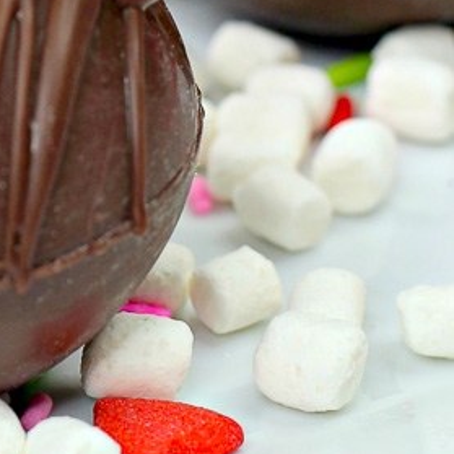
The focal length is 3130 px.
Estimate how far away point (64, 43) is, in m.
0.293
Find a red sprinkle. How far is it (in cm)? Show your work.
Position in the image: (163, 433)
Opposite edges: (96, 427), (243, 441)
Size in pixels = sqrt((243 - 96)**2 + (441 - 427)**2) = 148 px
Physical size ~ 1.4 cm
Distance = focal length * physical size / size in pixels = 3130 * 1.4 / 148 = 29.6 cm
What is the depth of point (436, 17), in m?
0.381
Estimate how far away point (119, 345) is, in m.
0.315
